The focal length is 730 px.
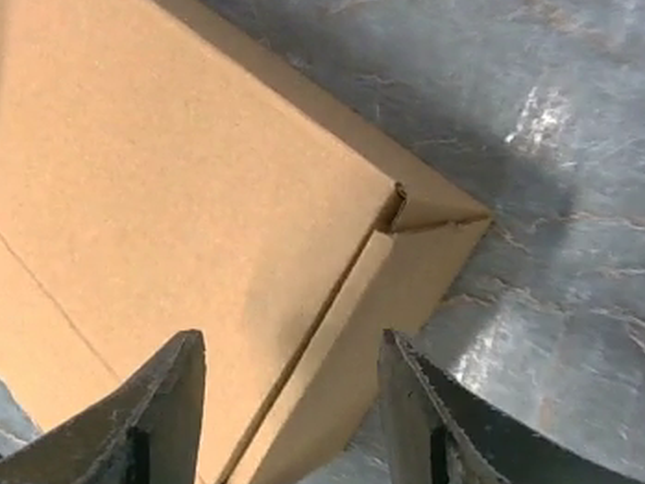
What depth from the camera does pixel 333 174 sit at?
0.152m

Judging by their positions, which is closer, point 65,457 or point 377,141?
point 65,457

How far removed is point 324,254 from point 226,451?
0.184 ft

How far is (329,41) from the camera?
8.35 inches

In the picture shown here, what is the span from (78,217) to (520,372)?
12.7cm

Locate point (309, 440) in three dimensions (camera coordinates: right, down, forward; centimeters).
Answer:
(-0.3, 5.2, 18.7)

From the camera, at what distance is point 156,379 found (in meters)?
0.113

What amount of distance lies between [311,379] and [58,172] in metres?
0.101

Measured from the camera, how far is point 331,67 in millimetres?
212

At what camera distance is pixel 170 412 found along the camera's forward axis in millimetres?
104

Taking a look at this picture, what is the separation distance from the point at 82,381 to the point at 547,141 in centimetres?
14.2

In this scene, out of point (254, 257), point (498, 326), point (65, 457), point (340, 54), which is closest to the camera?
point (65, 457)

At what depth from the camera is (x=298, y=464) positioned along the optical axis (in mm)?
193

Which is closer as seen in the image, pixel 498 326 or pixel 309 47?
pixel 498 326

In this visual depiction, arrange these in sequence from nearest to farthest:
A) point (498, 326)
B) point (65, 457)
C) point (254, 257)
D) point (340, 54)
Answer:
point (65, 457)
point (254, 257)
point (498, 326)
point (340, 54)

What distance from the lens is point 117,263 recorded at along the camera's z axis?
193mm

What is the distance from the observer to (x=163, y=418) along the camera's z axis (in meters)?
0.100

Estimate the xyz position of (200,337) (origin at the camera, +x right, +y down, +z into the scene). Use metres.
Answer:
(-0.025, 0.019, 0.145)

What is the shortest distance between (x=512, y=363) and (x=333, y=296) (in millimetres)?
60

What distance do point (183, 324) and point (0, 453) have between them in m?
0.226

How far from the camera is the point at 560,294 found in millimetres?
178

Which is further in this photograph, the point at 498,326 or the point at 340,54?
the point at 340,54

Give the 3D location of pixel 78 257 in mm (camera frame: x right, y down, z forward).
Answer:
(-69, 5, 203)
